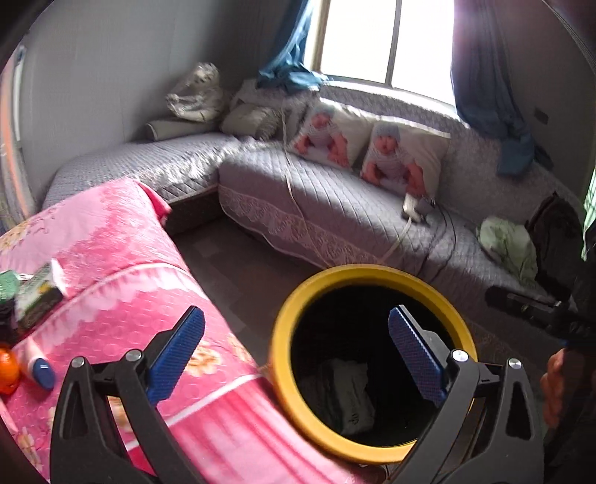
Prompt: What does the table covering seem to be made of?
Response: Fabric

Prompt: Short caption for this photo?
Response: Robot gripper in a living room

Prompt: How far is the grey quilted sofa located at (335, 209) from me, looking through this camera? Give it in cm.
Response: ~73.0 cm

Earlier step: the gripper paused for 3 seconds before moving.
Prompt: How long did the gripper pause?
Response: The gripper paused for 3 seconds.

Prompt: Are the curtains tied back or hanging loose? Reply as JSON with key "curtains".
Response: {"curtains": "tied back"}

